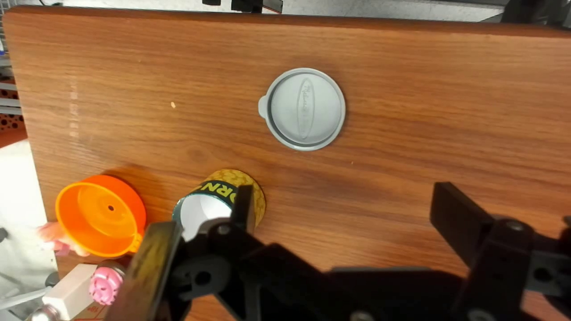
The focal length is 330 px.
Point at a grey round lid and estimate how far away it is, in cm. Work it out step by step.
Pixel: (302, 104)
Edges: (275, 79), (334, 138)
Apparent size = sqrt((334 - 275)^2 + (138 - 79)^2) = 83 px
Real size ≈ 6.5 cm
Distance = focal length * real size / apparent size = 330 * 6.5 / 83 = 25.8 cm
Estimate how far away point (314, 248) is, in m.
0.302
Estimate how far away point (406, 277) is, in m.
0.094
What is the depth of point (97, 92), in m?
0.315
